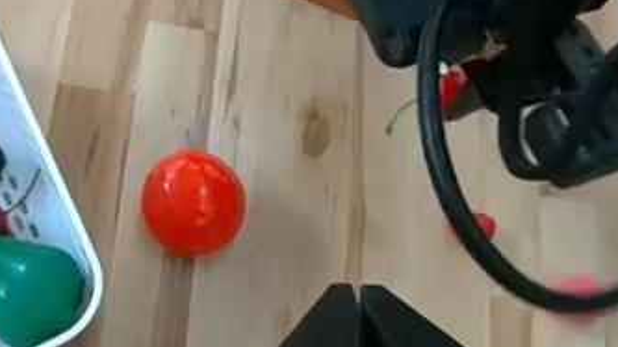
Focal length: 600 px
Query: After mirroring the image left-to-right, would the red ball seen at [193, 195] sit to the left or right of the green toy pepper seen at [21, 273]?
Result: Left.
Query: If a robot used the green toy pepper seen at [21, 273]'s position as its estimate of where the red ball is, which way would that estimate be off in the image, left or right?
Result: Left.
